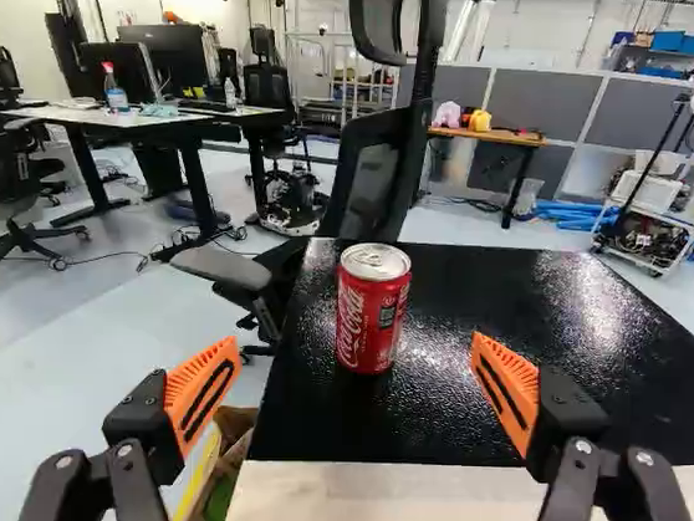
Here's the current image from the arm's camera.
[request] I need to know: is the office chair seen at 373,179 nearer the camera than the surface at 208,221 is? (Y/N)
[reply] Y.
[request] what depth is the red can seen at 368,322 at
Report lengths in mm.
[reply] Its depth is about 229 millimetres.
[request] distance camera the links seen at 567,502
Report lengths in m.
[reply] The depth is 0.082 metres.
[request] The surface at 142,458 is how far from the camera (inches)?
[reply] Roughly 3.9 inches.
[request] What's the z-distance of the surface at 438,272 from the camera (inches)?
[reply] It's roughly 17.0 inches from the lens.
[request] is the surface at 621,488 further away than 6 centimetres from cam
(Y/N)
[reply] Y.
